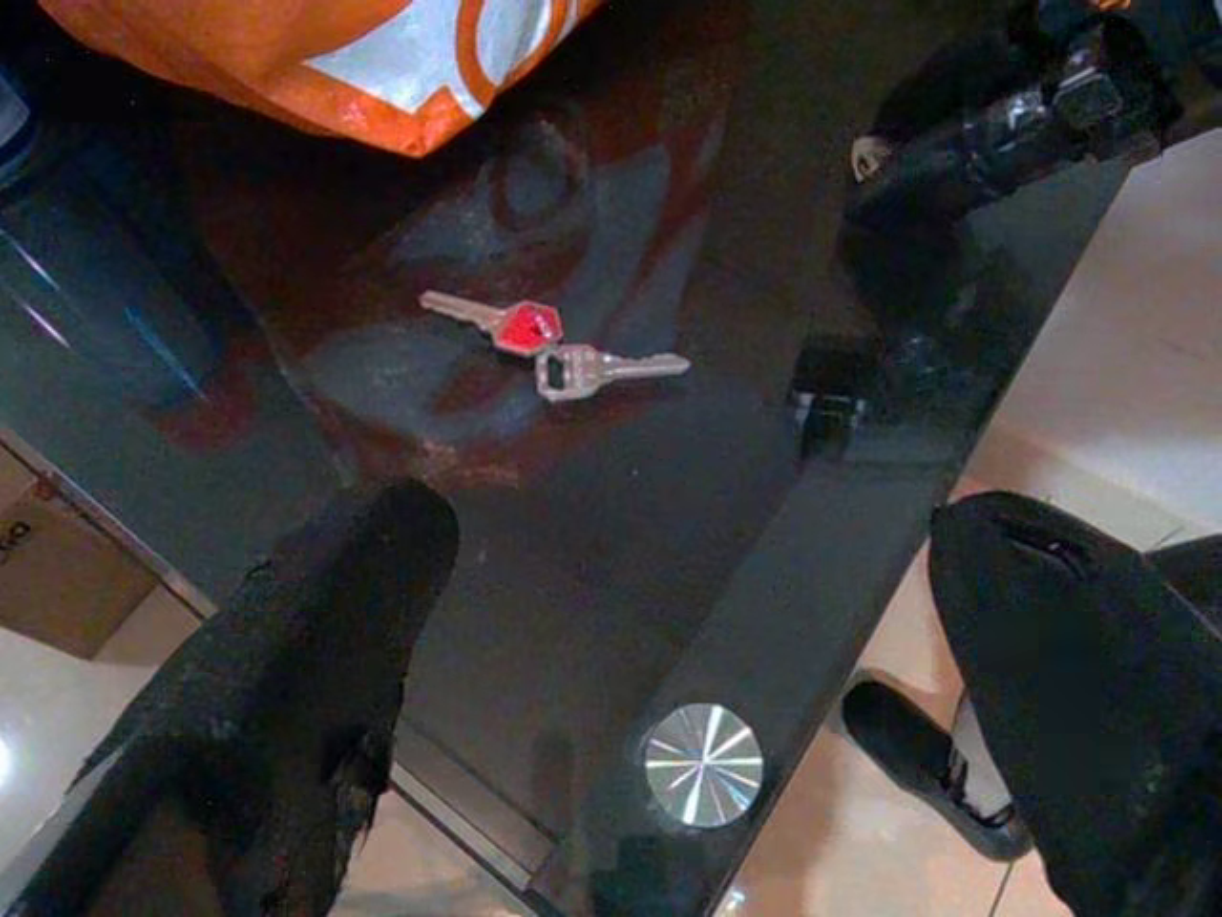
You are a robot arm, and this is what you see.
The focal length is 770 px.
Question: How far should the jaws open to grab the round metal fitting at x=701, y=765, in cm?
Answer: 3.1

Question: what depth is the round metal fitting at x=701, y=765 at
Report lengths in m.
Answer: 0.193

